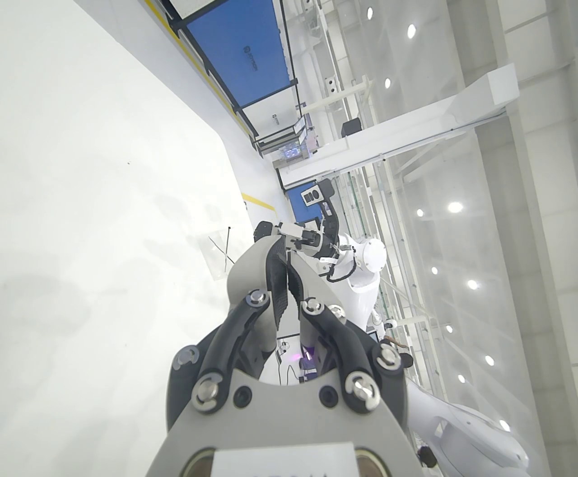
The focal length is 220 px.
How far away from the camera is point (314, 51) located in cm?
356.9

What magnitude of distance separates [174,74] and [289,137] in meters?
2.091

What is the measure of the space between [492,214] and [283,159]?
307.2cm

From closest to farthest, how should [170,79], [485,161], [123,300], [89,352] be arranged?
[89,352] < [123,300] < [170,79] < [485,161]

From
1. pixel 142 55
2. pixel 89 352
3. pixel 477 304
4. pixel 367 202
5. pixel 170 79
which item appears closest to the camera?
pixel 89 352

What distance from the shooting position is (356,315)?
1.414ft

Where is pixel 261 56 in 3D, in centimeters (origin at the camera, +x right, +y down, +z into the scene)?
(-23.0, -199.1, 206.9)

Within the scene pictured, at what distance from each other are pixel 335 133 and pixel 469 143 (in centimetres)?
230.3

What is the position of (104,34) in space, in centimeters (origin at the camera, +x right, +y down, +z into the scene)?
(-27.6, -33.6, 29.3)

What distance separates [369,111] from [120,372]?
490.9cm

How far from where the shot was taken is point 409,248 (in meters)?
4.277

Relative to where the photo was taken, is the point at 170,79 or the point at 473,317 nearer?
the point at 170,79

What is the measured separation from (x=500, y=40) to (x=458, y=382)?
513.2 cm

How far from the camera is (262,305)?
0.296ft

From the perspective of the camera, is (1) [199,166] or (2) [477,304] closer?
(1) [199,166]

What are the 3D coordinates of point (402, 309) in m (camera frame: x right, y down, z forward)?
(2.686, 1.279, 4.728)

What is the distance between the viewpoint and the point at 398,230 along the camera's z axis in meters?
4.476

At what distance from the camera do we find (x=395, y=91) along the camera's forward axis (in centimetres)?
321.1

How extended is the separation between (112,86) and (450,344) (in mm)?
5327

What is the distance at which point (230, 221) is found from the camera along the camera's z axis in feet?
1.917

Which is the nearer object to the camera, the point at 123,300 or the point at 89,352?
the point at 89,352

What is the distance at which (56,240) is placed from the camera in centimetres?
18.6

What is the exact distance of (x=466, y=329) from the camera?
3355 mm
